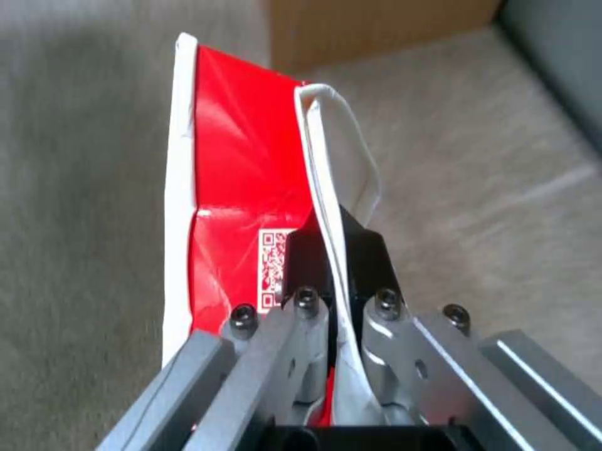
Estimate depth: the red-and-white packet at (242, 206). No need to be exact. Answer: The camera is 0.15 meters from the red-and-white packet at (242, 206).
How much distance separates the camera from the spot at pixel (256, 209)? No need to be exact. Answer: About 0.15 meters.
How far would I have to move to get from the red-and-white packet at (242, 206) to the spot at pixel (246, 230) in a straight line? No need to be exact. Answer: My estimate is 0.01 meters.
Need depth of the spot at pixel (208, 203) from the camera. No need to be exact. Answer: About 0.15 meters from the camera.
What's the z-distance of the spot at pixel (231, 185) from the camera? No need to be exact. Answer: Close to 0.15 meters.
